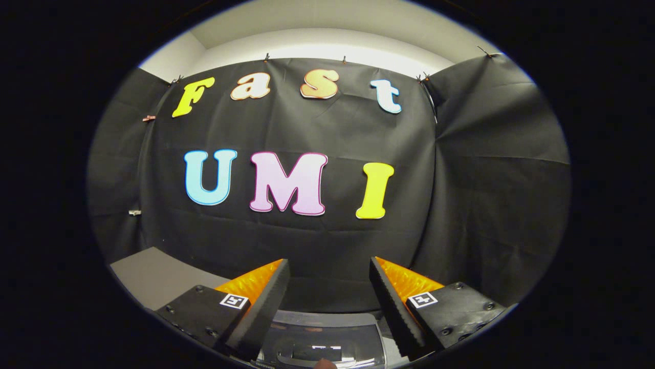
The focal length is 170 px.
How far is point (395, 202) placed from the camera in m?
0.817

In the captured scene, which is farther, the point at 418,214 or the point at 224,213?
the point at 418,214

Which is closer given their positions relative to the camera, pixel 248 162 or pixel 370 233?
pixel 248 162

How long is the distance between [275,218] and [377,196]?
0.505 m

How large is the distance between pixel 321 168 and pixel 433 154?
0.647 m

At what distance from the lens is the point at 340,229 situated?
788 mm

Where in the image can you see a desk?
(146, 274)

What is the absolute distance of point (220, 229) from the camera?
0.704 m

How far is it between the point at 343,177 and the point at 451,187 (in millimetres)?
580

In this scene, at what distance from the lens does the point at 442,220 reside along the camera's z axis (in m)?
0.738

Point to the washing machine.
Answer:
[320,344]

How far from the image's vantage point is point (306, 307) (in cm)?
78.6

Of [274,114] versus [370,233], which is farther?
[370,233]

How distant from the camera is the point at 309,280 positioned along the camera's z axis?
781 millimetres

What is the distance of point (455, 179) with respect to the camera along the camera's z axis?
27.32 inches

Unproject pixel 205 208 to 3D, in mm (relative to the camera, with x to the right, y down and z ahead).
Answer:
(-646, 100, 684)

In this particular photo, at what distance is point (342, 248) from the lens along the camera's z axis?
0.795 metres

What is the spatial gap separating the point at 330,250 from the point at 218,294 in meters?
0.779

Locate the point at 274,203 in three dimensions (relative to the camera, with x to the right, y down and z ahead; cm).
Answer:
(-26.2, 6.5, 74.1)
